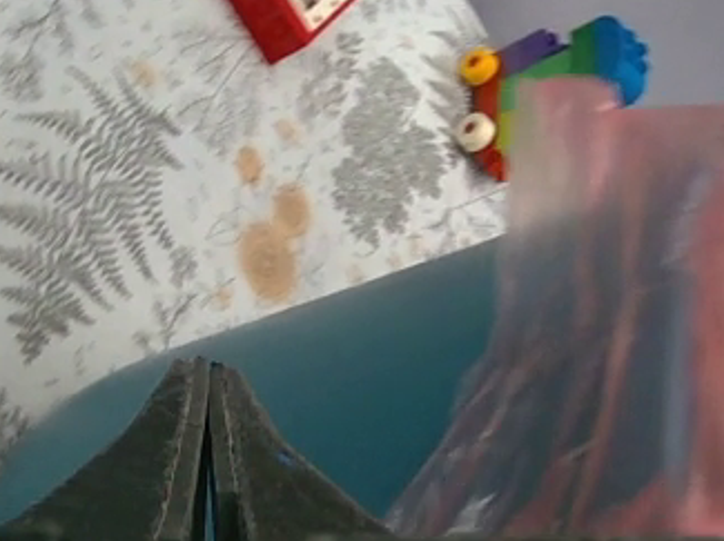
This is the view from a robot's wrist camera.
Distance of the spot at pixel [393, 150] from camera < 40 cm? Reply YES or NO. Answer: NO
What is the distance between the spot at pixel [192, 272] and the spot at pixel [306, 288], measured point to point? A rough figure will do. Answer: around 8 cm
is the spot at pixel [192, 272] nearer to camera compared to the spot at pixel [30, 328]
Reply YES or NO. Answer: NO
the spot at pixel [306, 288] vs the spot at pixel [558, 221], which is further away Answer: the spot at pixel [306, 288]
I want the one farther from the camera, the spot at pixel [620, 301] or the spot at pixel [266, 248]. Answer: the spot at pixel [266, 248]
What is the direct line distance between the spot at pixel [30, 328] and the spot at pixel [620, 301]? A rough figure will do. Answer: around 27 cm
